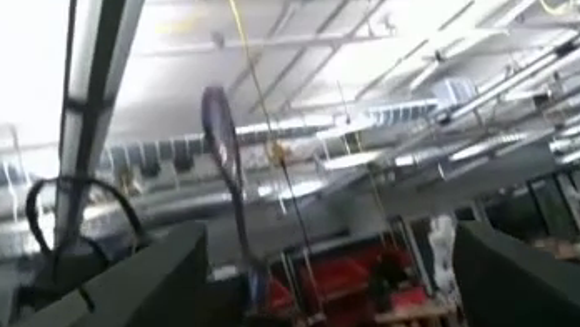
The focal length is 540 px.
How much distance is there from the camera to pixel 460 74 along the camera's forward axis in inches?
198.91

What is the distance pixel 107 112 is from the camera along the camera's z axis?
2.147 metres

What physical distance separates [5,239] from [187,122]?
1828mm

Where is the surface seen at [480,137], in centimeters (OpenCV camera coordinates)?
(182.6, -25.0, 519.5)

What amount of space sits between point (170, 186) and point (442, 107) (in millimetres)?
2672

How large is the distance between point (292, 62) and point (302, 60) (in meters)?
0.075

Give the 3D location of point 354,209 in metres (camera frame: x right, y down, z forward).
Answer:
(0.603, 0.431, 5.131)

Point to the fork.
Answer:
(219, 117)

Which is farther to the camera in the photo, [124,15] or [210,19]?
[210,19]

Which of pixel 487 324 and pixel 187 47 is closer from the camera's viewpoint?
pixel 487 324

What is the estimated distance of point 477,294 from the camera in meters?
0.096

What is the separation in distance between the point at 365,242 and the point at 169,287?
16.667 ft

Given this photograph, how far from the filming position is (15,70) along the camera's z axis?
303.7cm

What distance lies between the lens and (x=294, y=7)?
3.322 m

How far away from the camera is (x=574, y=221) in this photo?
198.96 inches

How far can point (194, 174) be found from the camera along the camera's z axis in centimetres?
494.3

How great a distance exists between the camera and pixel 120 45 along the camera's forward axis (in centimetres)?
171.4

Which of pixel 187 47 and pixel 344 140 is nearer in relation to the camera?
pixel 187 47
